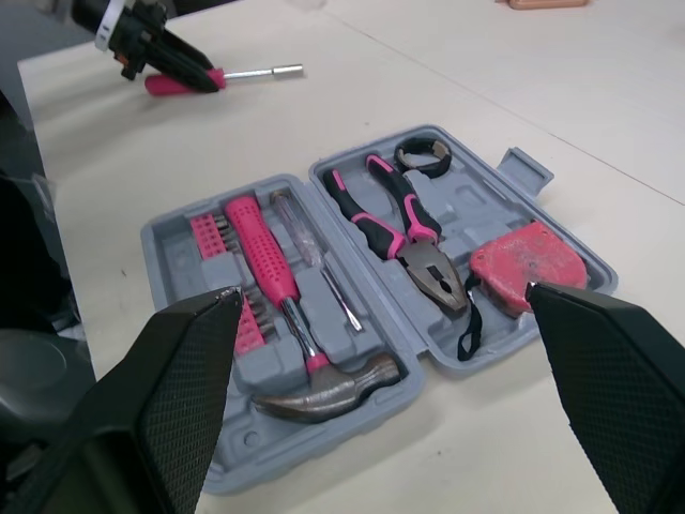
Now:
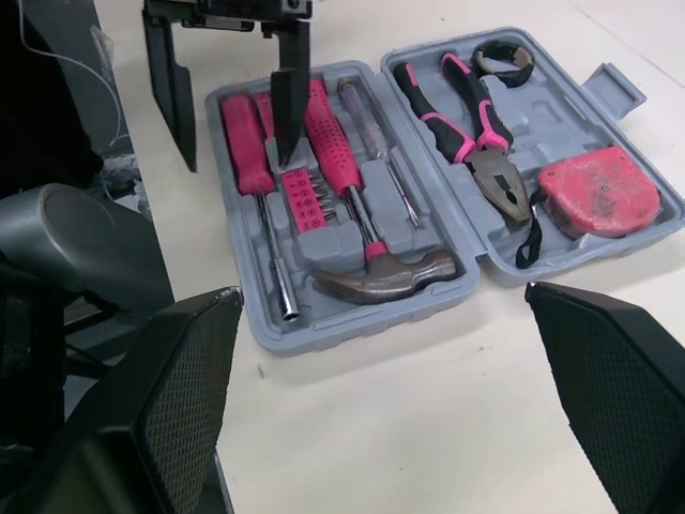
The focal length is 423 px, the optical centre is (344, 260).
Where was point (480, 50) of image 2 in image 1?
[400, 148]
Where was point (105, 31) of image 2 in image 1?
[48, 177]
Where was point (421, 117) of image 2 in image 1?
[351, 219]
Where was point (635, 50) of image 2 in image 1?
[542, 128]
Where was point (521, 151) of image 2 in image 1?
[451, 238]
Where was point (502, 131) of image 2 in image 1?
[429, 222]
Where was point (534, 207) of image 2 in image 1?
[470, 292]
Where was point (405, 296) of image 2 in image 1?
[349, 408]
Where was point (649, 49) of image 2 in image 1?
[554, 126]
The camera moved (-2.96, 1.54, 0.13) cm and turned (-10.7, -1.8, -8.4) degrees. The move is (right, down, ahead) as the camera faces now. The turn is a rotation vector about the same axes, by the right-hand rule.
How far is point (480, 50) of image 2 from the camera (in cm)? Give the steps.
Match in image 1: (400, 148)
Lens distortion: small
Corrected for the turn = (400, 148) rotated by (10.7, 1.8, 8.4) degrees = (441, 69)
Parallax in x = 441 - 480 = -39 px
Pixels from centre = 441 - 344 = 97 px
Depth = (focal length * move right - pixels from centre * move ahead) / parallax = (423 * (-2.96) - 97 * 0.13) / (-39) = (-1252.08 - 12.61) / (-39) = -1264.69 / (-39) = 32.4 cm
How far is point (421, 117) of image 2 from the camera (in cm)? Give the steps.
Match in image 1: (351, 219)
Lens distortion: small
Corrected for the turn = (351, 219) rotated by (10.7, 1.8, 8.4) degrees = (377, 140)
Parallax in x = 377 - 421 = -44 px
Pixels from centre = 377 - 344 = 33 px
Depth = (focal length * move right - pixels from centre * move ahead) / parallax = (423 * (-2.96) - 33 * 0.13) / (-44) = (-1252.08 - 4.29) / (-44) = -1256.37 / (-44) = 28.6 cm
